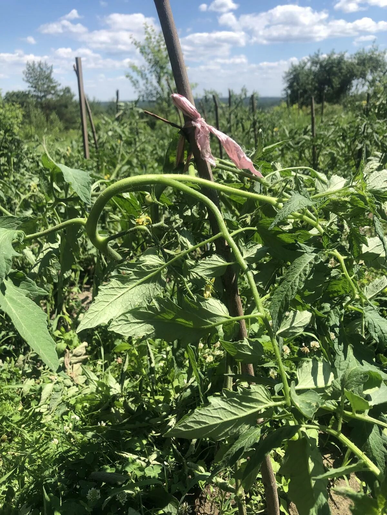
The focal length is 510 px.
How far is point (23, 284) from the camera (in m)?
0.827
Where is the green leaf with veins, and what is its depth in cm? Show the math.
Pixel: (172, 319)
Edge pixels: (109, 326), (227, 313)
Size in pixels = √((227 − 109)² + (326 − 313)²) = 119 px
True size ≈ 15.3 cm
Depth = focal length × true size ÷ size in pixels = 510 × 15.3 ÷ 119 = 65.6 cm
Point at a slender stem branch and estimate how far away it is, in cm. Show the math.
Pixel: (350, 446)
Edge pixels: (303, 424), (382, 473)
Size in pixels = √((382 − 303)² + (473 − 424)²) = 93 px
True size ≈ 9.7 cm
Depth = focal length × true size ÷ size in pixels = 510 × 9.7 ÷ 93 = 53.2 cm
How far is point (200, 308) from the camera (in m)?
0.655
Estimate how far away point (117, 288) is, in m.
0.704
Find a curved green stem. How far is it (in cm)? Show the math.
Pixel: (218, 217)
Edge pixels: (121, 180), (290, 400)
Size in pixels = √((290 − 121)² + (400 − 180)²) = 277 px
True size ≈ 36.9 cm
Depth = focal length × true size ÷ size in pixels = 510 × 36.9 ÷ 277 = 67.9 cm
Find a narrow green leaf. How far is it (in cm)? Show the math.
Pixel: (225, 414)
Edge pixels: (164, 435), (270, 396)
Size in pixels = √((270 − 164)² + (435 − 396)²) = 113 px
True size ≈ 12.8 cm
Depth = focal length × true size ÷ size in pixels = 510 × 12.8 ÷ 113 = 57.8 cm
